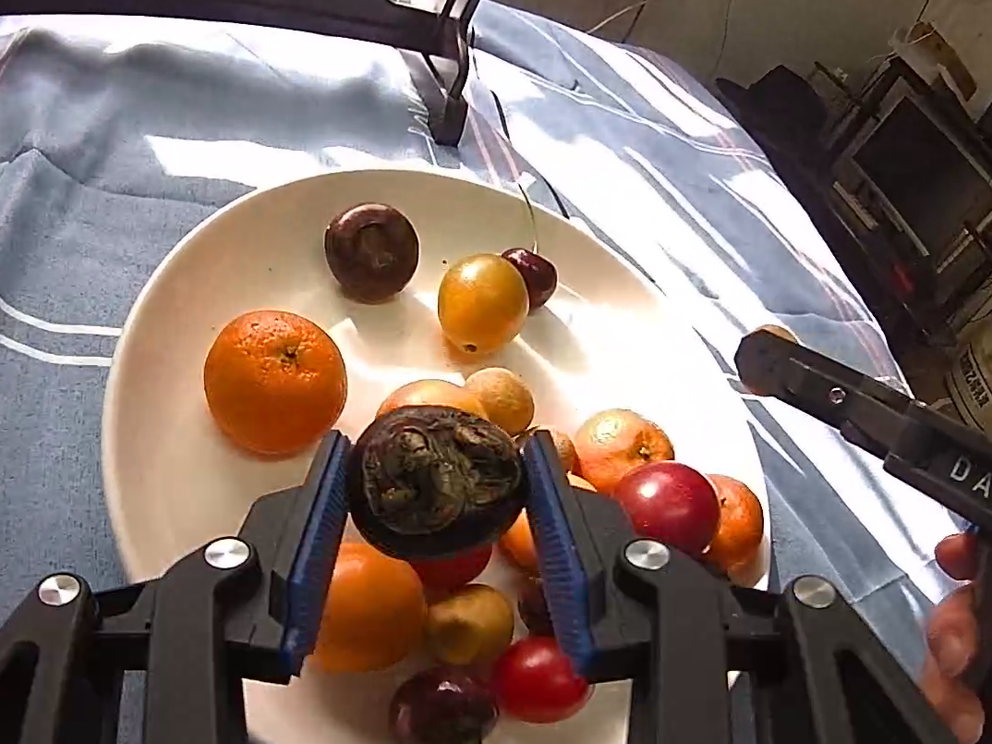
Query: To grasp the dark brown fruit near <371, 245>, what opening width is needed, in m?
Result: 0.037 m wide.
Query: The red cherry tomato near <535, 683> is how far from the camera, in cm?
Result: I'd say 13.4 cm.
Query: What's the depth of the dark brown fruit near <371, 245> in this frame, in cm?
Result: Roughly 21.9 cm from the viewpoint.
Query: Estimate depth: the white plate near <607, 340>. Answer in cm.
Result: The white plate near <607, 340> sits about 26.5 cm away.
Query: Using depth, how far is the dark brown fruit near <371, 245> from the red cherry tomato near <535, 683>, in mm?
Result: That's roughly 164 mm.
